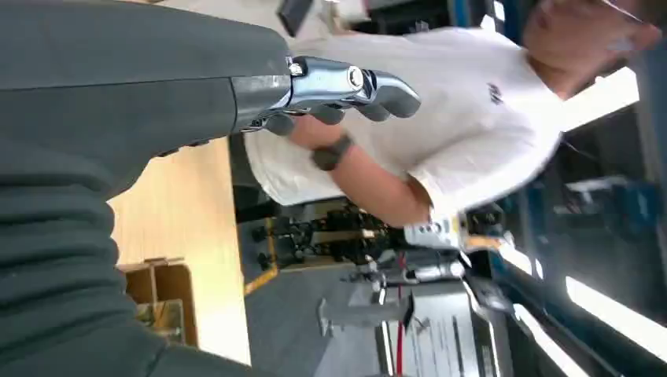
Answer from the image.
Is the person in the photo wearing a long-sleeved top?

No, the person's top has short sleeves.

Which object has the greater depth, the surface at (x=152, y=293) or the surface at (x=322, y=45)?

the surface at (x=322, y=45)

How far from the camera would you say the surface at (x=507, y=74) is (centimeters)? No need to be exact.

~66 cm

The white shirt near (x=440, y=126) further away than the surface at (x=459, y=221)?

no

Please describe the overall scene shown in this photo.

The photo shows an indoor workspace viewed sideways, with a dark robotic arm and metallic gripper fingers extending from the left. A person in a white T-shirt with a dark band on the wrist stands beyond a light wood-coloured surface. Various pieces of equipment and bright lights appear in the blurred background.

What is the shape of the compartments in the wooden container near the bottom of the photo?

Roughly rectangular.

